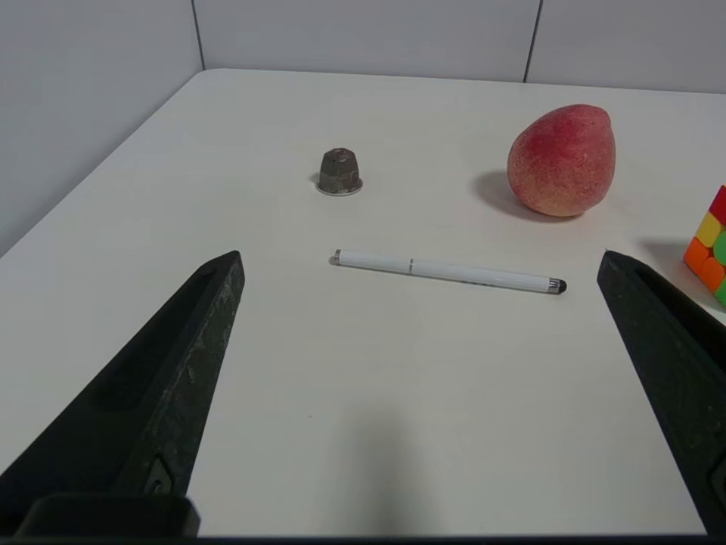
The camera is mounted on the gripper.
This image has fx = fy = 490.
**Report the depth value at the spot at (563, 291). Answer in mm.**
302 millimeters

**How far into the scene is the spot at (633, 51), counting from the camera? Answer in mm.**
568 millimeters

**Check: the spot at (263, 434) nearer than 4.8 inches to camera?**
No

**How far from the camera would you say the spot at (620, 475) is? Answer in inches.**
8.2 inches

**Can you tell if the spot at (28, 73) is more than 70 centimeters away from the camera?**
No

